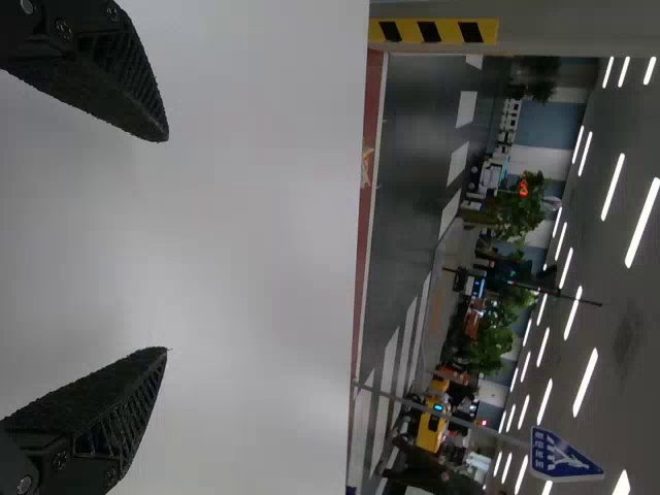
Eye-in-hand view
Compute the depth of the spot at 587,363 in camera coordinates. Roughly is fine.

Approximately 5.9 metres.

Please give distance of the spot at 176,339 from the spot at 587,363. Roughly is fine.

Approximately 7.0 metres.

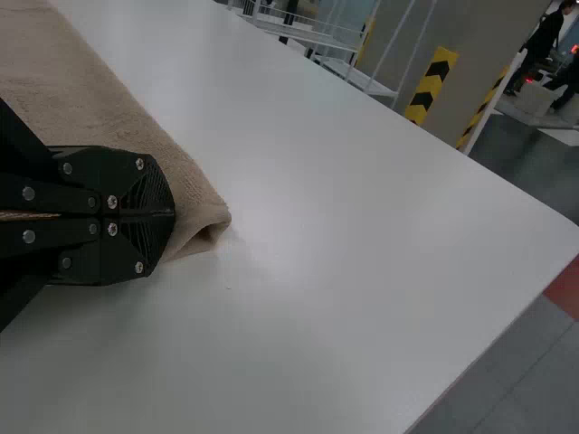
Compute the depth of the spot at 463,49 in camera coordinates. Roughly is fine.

Approximately 2.1 metres.

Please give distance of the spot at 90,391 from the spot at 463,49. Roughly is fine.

Approximately 2.4 metres.

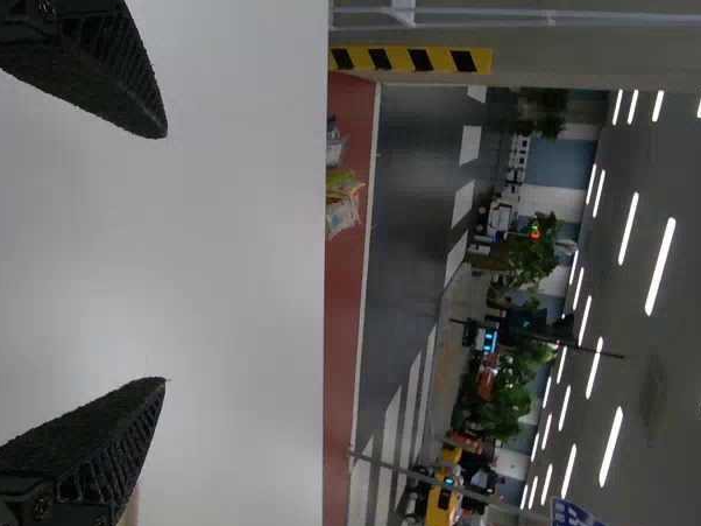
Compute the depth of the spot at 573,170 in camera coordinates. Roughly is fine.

Approximately 11.7 metres.

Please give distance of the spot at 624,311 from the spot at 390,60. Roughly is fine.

Approximately 6.2 metres.

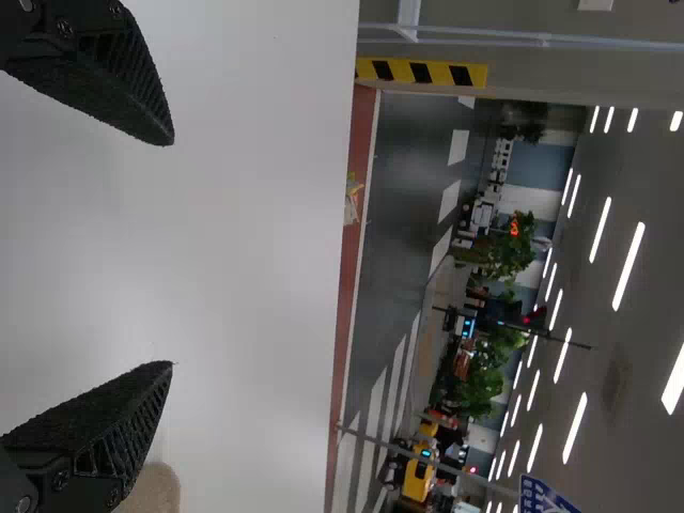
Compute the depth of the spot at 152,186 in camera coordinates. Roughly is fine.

Approximately 0.3 metres.

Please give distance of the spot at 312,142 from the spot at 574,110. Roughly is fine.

Approximately 12.8 metres.

